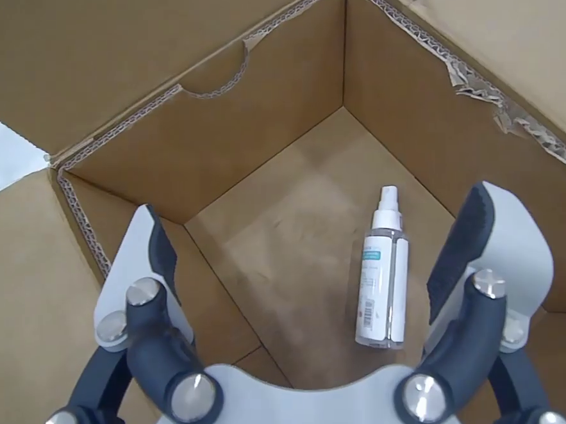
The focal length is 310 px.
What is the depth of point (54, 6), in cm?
13.2
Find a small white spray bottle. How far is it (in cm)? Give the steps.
Pixel: (383, 272)
Endpoints: (379, 347), (389, 185)
Size in the image = sqrt((389 - 379)^2 + (347 - 185)^2) = 162 px
Actual size: about 13.2 cm
Depth = focal length * actual size / size in the image = 310 * 13.2 / 162 = 25.3 cm
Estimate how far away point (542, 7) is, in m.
0.173
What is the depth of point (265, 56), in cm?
21.8
